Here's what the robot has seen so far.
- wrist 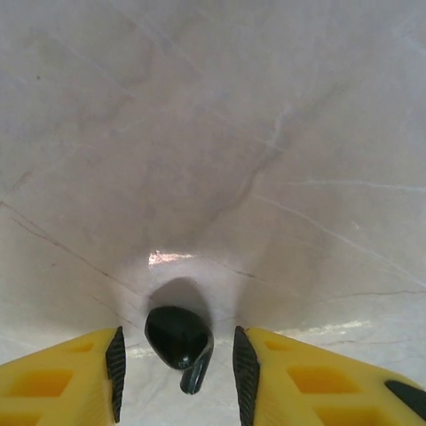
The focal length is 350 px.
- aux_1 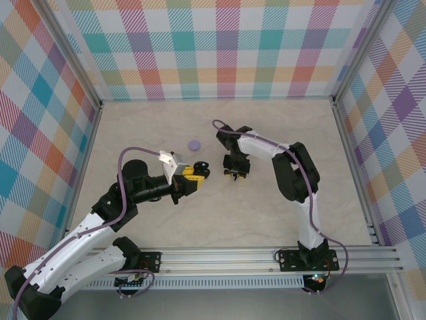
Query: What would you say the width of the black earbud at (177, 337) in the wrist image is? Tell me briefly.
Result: Looks like 0.6 inches.
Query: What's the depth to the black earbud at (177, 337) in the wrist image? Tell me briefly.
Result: 3.4 inches.
